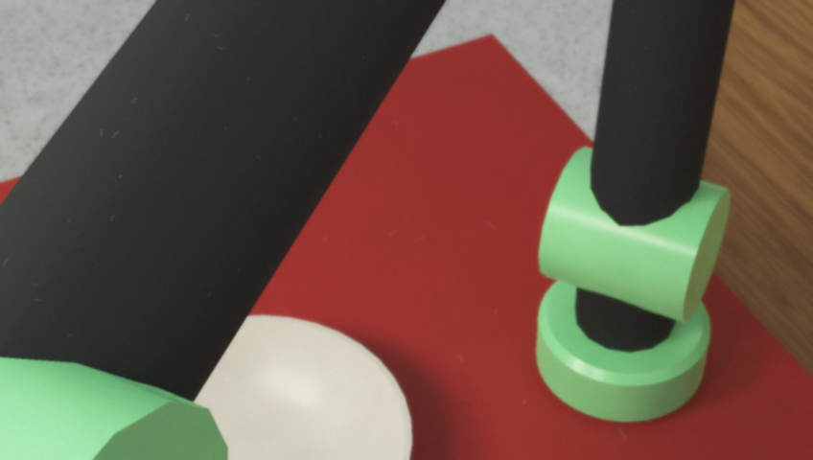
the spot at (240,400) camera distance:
27.0 in
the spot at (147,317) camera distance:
9.2 in
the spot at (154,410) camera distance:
8.5 in
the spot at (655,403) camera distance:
26.3 in
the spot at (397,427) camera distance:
25.2 in
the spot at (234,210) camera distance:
9.7 in
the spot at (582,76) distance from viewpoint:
83.6 in
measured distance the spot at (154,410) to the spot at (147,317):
0.9 in
